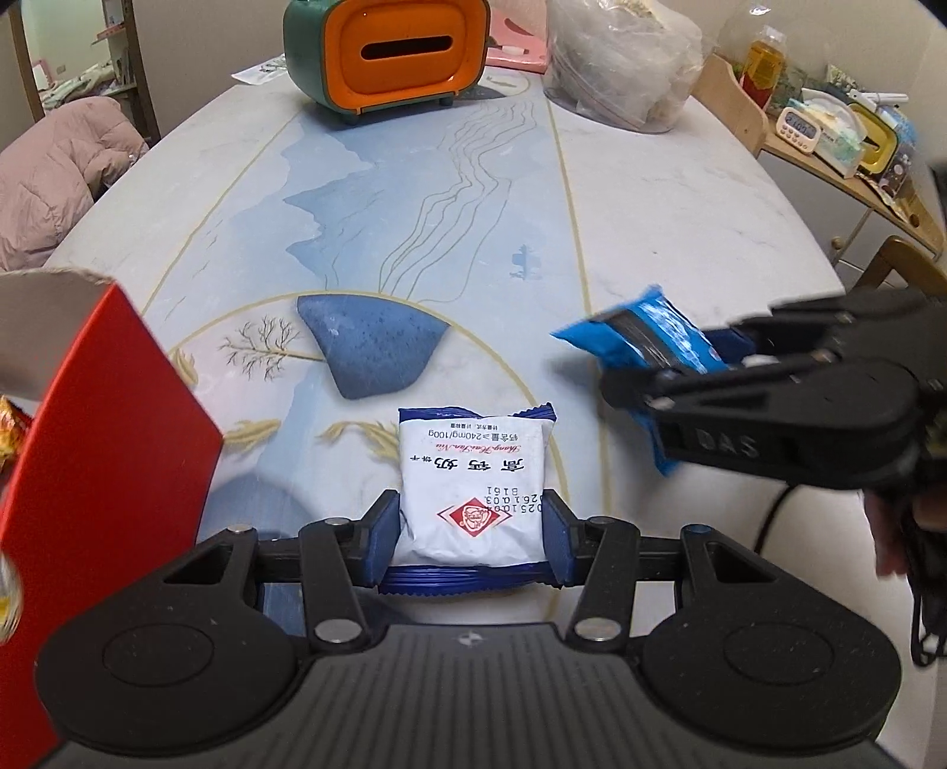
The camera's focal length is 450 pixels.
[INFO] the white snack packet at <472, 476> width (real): 0.048 m
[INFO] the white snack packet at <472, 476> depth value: 0.153 m
